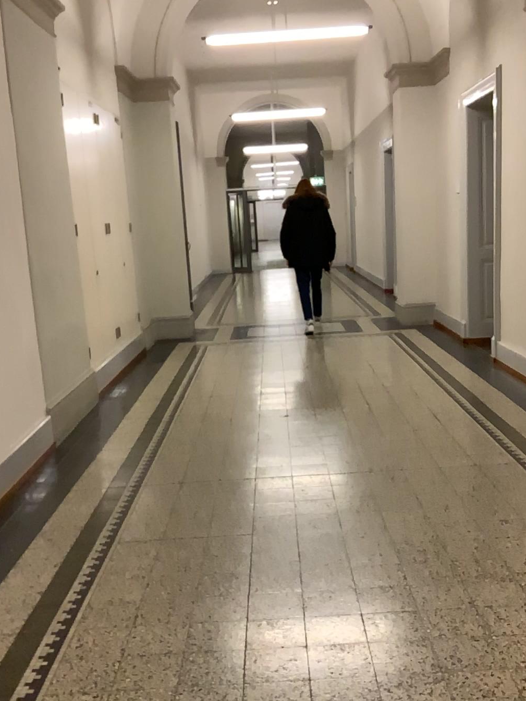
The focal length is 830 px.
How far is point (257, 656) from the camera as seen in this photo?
264 cm

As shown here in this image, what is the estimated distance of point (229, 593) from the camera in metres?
3.11

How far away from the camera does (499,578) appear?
305 cm

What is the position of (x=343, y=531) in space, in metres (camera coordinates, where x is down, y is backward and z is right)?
(0.79, -3.61, 0.35)

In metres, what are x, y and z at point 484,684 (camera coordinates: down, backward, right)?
(0.97, -2.40, 0.64)

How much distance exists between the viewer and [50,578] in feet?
10.9

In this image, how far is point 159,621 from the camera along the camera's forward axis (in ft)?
9.61

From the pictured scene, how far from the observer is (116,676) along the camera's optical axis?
259 cm

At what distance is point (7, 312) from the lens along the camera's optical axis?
186 inches

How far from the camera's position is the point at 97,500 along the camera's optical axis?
415cm

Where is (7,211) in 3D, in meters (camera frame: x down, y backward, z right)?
(-0.80, -4.85, -1.48)

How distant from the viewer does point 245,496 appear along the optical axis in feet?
13.6
